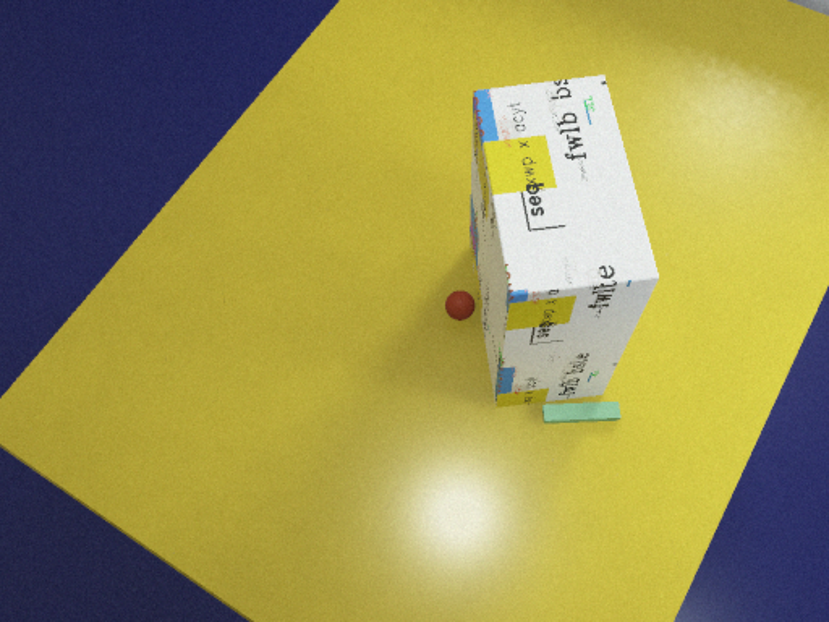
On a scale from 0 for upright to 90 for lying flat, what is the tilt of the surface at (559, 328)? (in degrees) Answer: 0 deg
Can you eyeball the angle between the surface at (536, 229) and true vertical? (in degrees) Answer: 90 deg
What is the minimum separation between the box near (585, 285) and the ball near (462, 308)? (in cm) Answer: 0.4 cm
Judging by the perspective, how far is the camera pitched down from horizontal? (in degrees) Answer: 65 deg
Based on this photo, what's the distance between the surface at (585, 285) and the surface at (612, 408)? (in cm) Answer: 21.0 cm
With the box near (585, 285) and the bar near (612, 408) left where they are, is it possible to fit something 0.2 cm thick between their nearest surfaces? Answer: yes
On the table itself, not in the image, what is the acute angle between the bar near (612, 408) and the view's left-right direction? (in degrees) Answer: 2 deg
